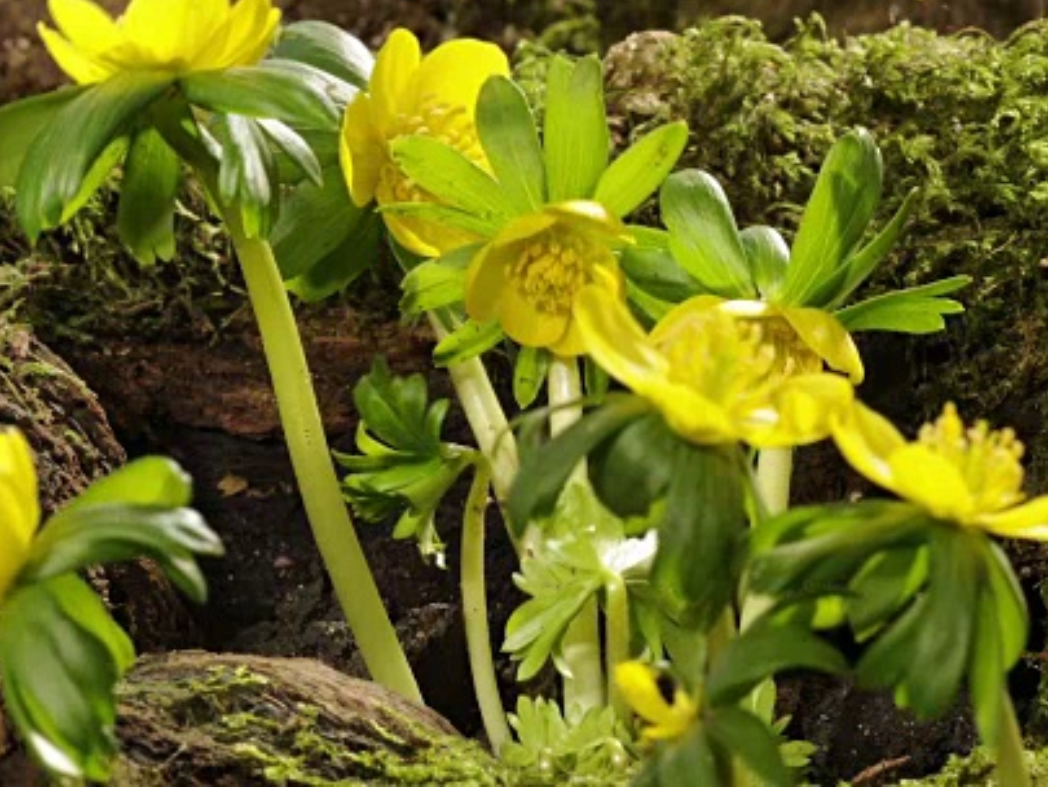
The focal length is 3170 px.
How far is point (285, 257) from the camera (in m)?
0.449
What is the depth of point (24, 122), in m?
0.414
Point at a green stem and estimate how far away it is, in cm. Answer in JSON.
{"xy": [319, 469], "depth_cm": 44.8}
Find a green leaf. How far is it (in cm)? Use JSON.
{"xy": [125, 542], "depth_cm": 34.6}
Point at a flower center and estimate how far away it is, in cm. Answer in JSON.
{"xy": [979, 456], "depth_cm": 33.5}
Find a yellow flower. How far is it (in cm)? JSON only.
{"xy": [966, 477], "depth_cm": 33.7}
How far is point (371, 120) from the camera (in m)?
0.433
